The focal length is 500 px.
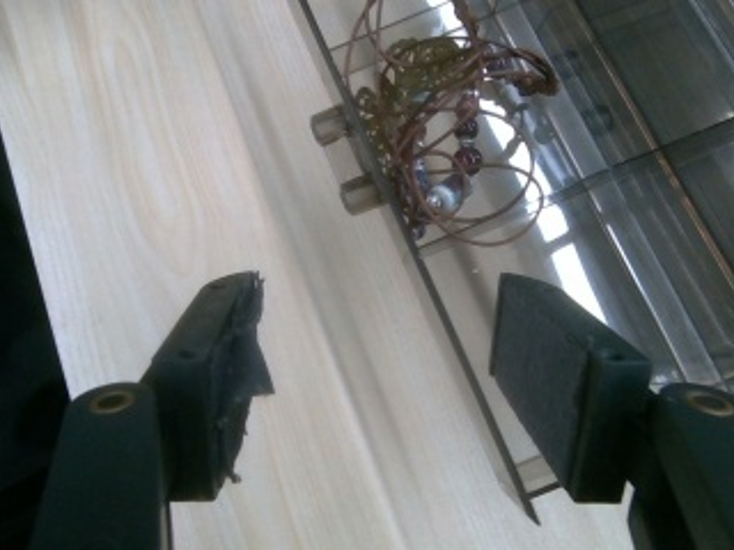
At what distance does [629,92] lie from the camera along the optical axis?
254 millimetres

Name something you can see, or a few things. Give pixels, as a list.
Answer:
- jewelry (446, 127)

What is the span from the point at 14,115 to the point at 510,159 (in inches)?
9.37

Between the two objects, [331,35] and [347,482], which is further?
[331,35]

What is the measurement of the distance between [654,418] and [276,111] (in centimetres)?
21.1

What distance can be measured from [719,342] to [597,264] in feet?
0.209

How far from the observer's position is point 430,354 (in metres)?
0.222

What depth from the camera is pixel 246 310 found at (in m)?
0.089

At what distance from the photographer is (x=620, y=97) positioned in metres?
0.253

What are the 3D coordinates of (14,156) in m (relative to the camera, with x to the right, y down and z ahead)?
(-0.166, -0.056, 0.220)

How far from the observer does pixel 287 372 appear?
21.4cm

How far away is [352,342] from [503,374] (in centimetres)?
12.3

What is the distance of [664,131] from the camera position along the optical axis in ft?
0.825

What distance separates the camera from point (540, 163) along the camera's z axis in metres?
0.243

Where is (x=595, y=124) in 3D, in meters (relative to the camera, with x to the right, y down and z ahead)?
(0.110, -0.073, 0.249)

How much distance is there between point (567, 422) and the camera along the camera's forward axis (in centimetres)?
7.9

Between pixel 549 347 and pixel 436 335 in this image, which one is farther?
pixel 436 335
